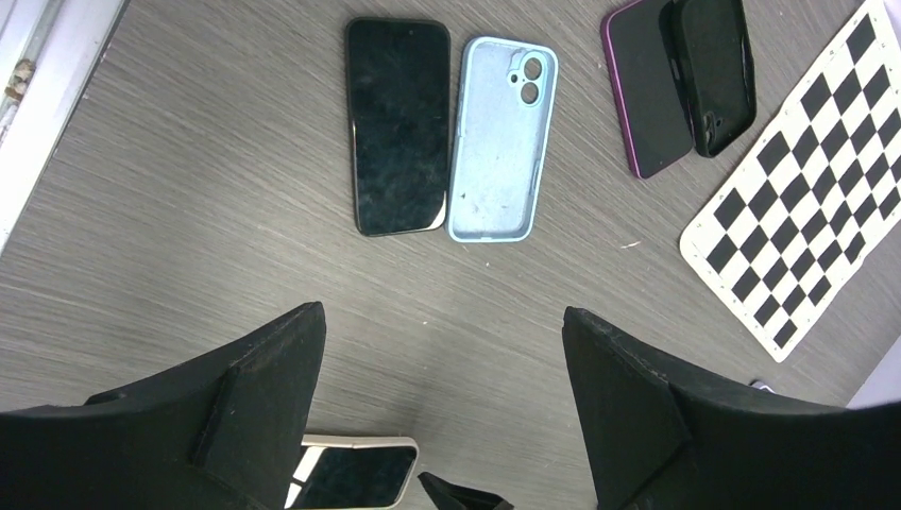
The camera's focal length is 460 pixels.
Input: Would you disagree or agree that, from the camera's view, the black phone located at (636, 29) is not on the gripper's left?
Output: agree
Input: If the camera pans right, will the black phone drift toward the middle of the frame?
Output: yes
